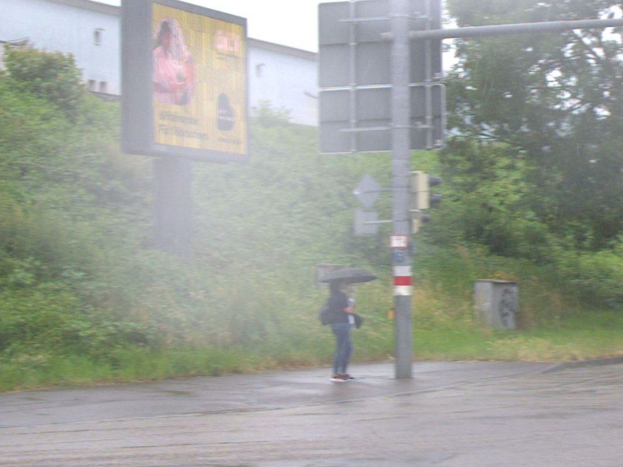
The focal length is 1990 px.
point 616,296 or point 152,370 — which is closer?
point 152,370

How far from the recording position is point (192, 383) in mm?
30234

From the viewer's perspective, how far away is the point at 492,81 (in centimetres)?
4590

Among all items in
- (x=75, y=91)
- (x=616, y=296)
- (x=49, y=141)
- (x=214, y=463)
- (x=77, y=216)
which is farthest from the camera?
(x=616, y=296)

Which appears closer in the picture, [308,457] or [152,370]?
[308,457]

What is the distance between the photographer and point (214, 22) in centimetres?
3684

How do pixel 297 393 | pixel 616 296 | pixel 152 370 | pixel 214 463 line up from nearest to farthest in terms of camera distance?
pixel 214 463 < pixel 297 393 < pixel 152 370 < pixel 616 296

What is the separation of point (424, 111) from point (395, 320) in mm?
6815

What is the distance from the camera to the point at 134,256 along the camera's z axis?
33337 millimetres

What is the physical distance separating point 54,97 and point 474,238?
14.9 m

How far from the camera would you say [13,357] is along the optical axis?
28.5 meters

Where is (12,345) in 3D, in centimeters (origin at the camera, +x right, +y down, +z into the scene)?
(-434, 161, 2911)

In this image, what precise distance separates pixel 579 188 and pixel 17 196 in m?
19.2

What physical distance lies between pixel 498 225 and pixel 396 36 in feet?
76.6

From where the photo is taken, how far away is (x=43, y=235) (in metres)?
32.1

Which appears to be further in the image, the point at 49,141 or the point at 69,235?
the point at 49,141

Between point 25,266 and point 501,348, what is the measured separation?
30.0 feet

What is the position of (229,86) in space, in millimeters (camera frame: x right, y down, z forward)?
(-1524, -2709, 37195)

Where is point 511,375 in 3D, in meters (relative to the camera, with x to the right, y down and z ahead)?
(3.17, 2.24, 31.47)

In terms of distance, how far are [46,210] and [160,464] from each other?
1924 centimetres

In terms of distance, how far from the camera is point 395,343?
35.2 meters

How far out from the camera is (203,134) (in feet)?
119

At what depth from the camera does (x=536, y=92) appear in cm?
4554
